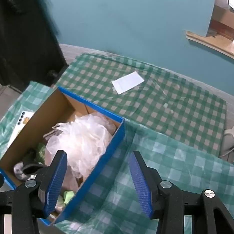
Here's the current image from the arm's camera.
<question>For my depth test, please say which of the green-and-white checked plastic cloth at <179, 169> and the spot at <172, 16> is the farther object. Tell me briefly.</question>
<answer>The more distant is the spot at <172, 16>.</answer>
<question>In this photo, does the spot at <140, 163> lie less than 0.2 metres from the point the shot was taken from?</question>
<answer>Yes.</answer>
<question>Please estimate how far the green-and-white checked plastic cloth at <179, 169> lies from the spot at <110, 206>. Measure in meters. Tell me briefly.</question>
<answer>roughly 0.216 metres</answer>
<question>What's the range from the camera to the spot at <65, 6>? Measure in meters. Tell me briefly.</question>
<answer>Somewhere near 0.805 metres.</answer>
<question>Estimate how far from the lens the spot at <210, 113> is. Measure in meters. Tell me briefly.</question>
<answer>It's about 0.832 metres away.</answer>
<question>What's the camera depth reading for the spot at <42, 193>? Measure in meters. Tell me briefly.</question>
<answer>0.067 metres or so.</answer>
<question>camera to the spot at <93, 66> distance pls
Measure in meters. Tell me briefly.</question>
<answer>1.077 metres or so.</answer>
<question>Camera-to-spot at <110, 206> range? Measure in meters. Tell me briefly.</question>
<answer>Approximately 0.362 metres.</answer>
